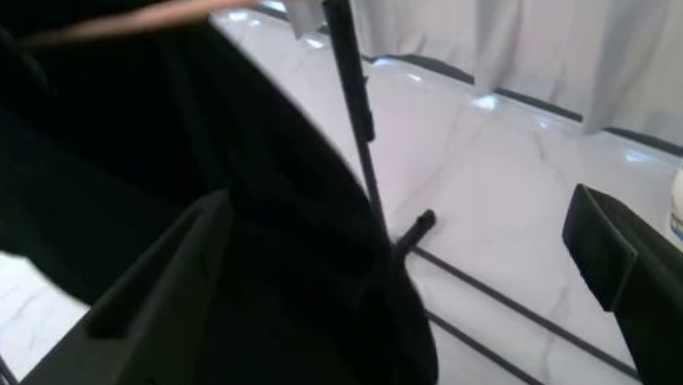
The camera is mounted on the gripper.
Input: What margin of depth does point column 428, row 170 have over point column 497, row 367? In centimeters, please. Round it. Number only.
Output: 47
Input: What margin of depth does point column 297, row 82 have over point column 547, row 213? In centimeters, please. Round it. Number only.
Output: 69
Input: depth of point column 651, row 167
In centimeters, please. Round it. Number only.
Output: 128
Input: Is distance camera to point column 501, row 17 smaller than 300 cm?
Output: Yes
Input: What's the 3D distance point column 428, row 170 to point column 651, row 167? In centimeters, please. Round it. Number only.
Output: 66
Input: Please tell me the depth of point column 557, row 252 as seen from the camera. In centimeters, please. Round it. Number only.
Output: 117
